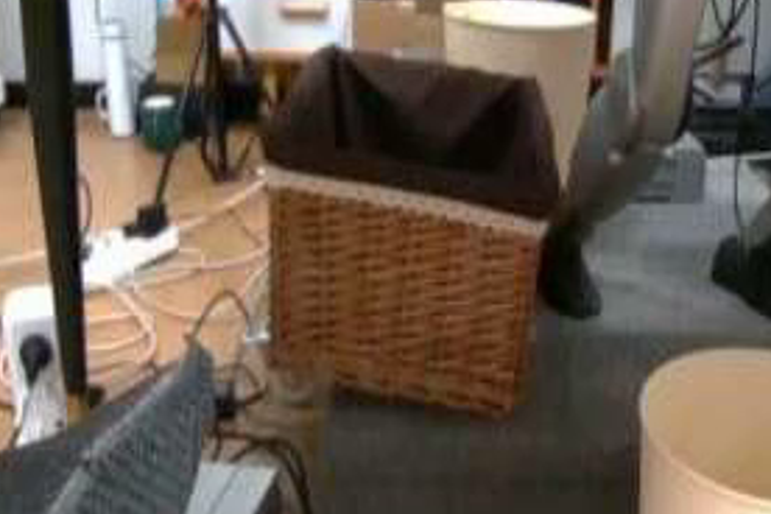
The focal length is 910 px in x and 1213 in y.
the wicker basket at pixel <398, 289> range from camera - 101.5 cm
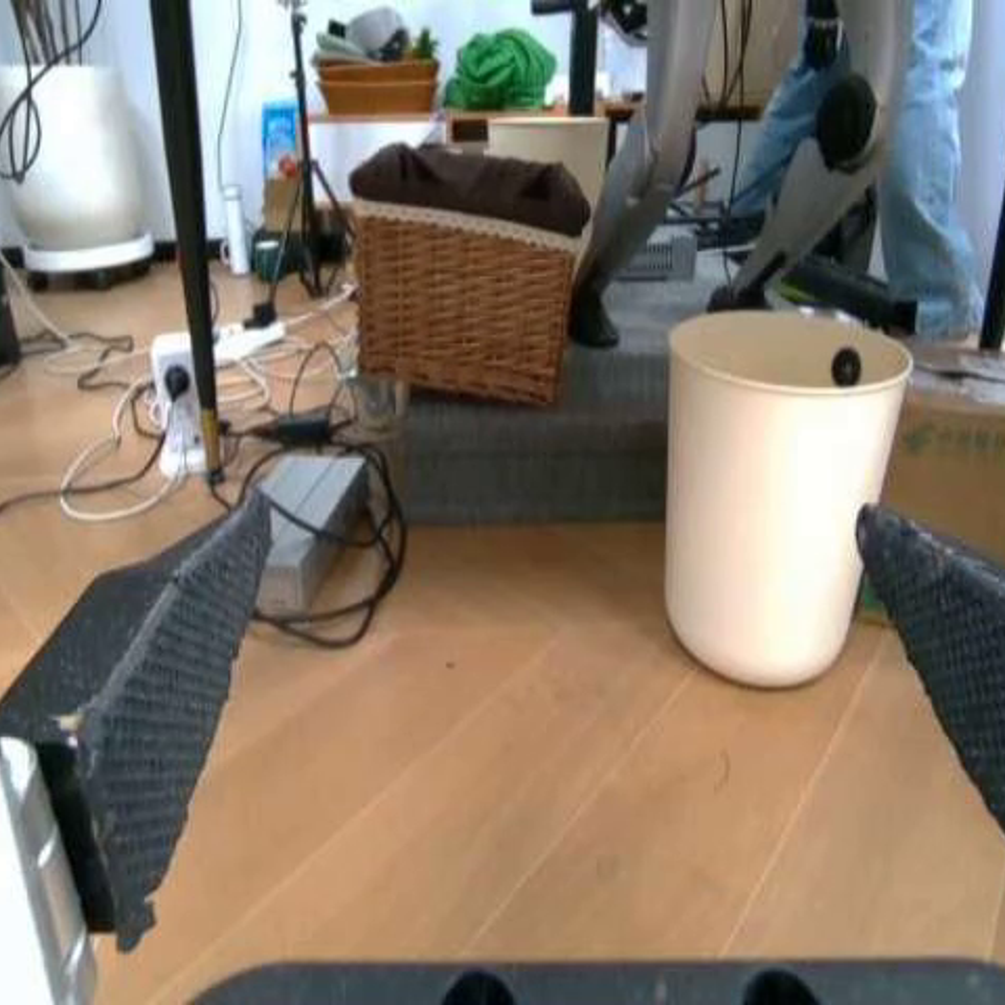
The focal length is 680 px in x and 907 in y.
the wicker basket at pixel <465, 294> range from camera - 93.8 cm
